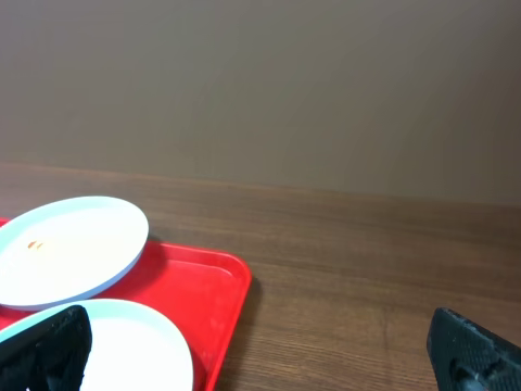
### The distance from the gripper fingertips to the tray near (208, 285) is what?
29.7 centimetres

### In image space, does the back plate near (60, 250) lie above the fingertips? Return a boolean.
true

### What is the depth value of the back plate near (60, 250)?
41.8 centimetres

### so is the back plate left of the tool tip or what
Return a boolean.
true

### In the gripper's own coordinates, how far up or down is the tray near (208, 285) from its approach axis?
17.6 centimetres down

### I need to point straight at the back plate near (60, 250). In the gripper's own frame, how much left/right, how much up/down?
24.0 centimetres to the left, then 16.4 centimetres down

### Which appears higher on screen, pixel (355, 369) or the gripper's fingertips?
the gripper's fingertips

